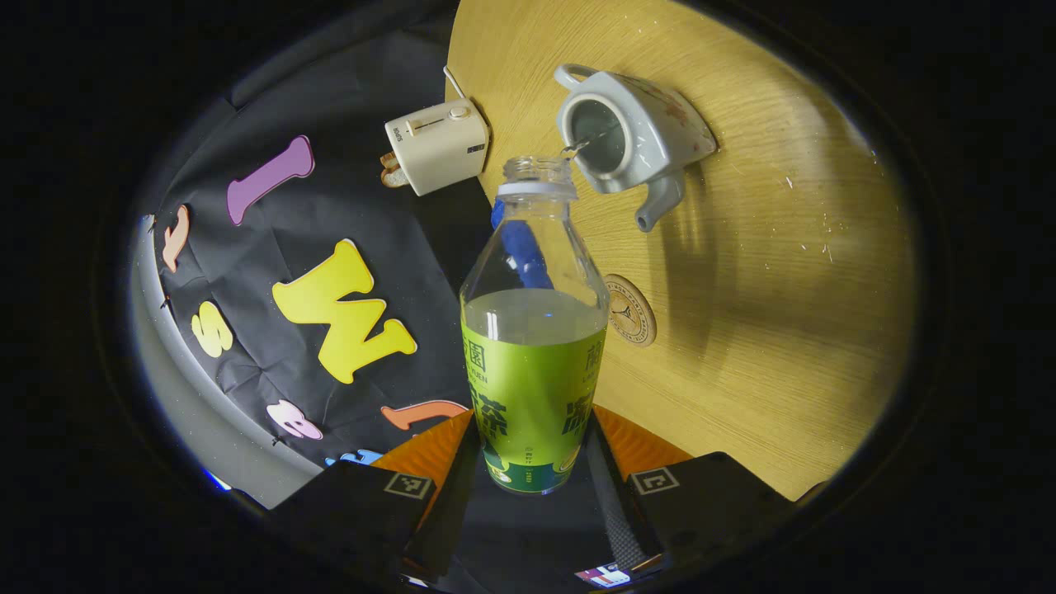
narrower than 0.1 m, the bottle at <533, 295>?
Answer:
Yes
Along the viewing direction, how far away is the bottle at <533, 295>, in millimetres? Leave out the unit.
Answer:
84
